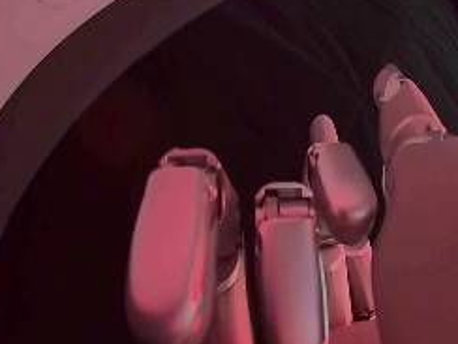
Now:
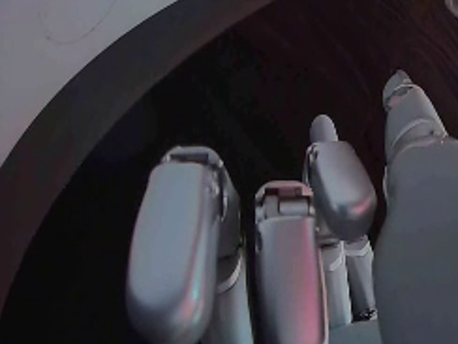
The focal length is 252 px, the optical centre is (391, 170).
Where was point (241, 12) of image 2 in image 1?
out of view
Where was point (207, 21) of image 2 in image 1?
out of view
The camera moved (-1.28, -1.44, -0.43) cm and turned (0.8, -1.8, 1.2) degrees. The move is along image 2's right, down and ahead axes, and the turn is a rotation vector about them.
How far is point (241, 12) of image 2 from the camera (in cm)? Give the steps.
In image 1: out of view, so can't triangulate
Depth by eye ≈ 28.5 cm
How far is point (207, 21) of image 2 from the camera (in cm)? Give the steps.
In image 1: out of view, so can't triangulate
Depth by eye ≈ 22.7 cm
